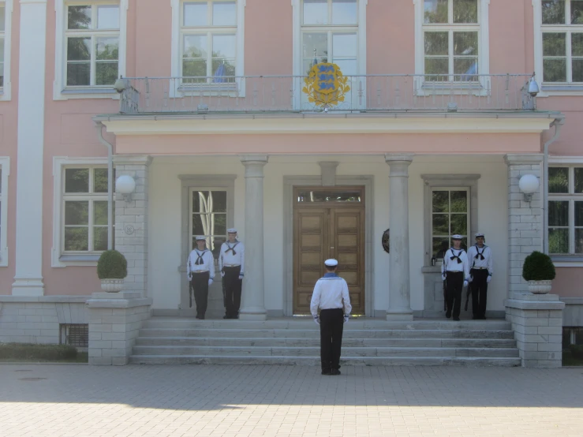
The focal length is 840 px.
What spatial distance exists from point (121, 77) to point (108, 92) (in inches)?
57.5

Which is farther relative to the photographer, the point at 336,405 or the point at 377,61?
the point at 377,61

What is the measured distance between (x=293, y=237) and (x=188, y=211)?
2293 mm

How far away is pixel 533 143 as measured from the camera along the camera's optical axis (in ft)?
51.0

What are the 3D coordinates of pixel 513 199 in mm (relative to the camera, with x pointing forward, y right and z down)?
(15602, 4125, -360)

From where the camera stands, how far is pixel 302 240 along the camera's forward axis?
17703 mm

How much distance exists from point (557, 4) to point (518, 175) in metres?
4.14

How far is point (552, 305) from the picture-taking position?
1412 centimetres

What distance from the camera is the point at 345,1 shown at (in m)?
17.2

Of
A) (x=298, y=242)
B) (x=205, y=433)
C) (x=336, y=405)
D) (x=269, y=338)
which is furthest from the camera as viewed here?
(x=298, y=242)

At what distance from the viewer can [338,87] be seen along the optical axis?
1563cm

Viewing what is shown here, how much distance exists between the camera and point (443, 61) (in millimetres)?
17062

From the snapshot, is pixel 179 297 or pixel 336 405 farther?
pixel 179 297

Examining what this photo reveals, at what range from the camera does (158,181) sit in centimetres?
1766

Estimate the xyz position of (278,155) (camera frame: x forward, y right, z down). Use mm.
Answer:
(15938, -240, -1192)

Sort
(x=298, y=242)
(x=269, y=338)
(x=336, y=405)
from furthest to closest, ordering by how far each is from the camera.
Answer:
(x=298, y=242)
(x=269, y=338)
(x=336, y=405)

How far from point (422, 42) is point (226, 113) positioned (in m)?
4.44

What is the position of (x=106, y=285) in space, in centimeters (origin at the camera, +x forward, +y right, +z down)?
(1459, -321, 116)

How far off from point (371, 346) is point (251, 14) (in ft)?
23.7

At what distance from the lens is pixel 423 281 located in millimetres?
17250

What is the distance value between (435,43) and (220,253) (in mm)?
6126

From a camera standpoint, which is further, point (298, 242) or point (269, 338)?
point (298, 242)

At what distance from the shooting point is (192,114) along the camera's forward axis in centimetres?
1548
